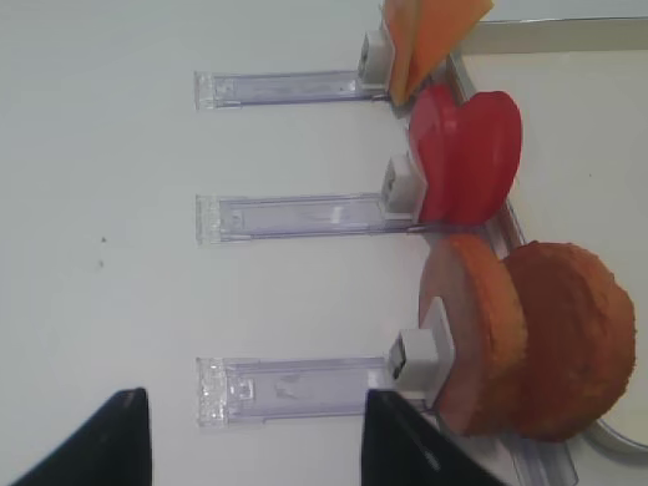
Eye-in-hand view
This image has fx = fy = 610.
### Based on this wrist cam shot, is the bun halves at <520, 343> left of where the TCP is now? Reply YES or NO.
NO

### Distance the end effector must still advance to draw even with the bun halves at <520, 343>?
12.0 centimeters

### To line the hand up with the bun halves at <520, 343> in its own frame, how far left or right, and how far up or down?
11.0 centimeters right, then 4.9 centimeters down

